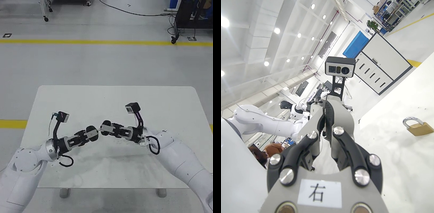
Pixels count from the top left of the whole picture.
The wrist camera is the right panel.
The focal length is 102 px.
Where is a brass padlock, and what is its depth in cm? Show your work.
Position in the image: (418, 128)
Opposite edges: (403, 120), (429, 133)
Size in the image = √((429 - 403)² + (133 - 120)²) = 29 px
Real size ≈ 6.4 cm
Depth = focal length · real size / size in the image = 102 · 6.4 / 29 = 22.5 cm
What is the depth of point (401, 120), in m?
0.317
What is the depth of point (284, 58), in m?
4.513
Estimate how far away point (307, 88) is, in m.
5.440
